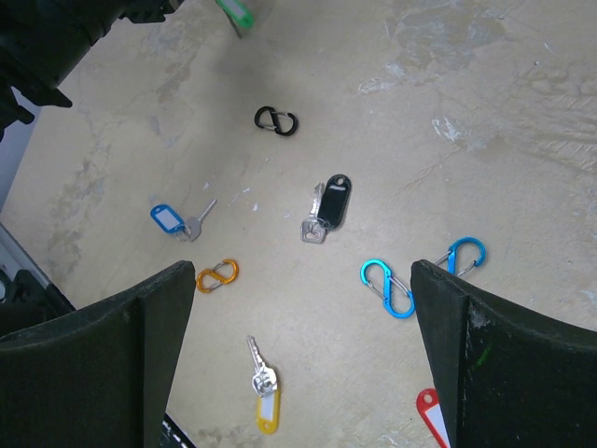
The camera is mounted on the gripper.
- Lateral offset direction of the black clip located at [276, 128] relative to the TCP: left or right?
- left
- In the direction the fingers point, how far is the black clip located at [276, 128] ahead of the jaws, in cm?
- roughly 21.4 centimeters
